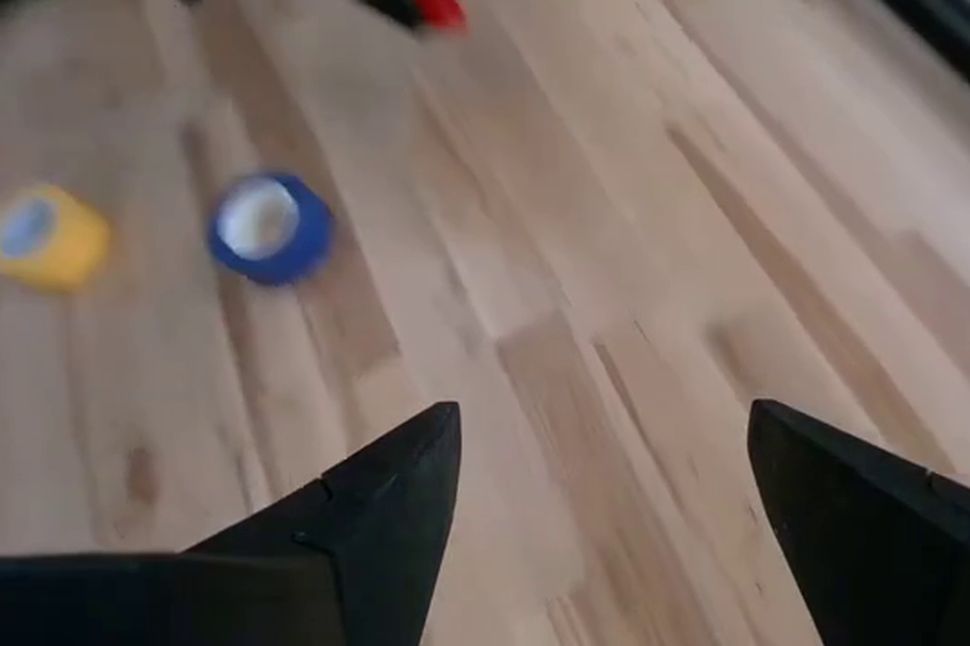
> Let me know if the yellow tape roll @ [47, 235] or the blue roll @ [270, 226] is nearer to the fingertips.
the blue roll
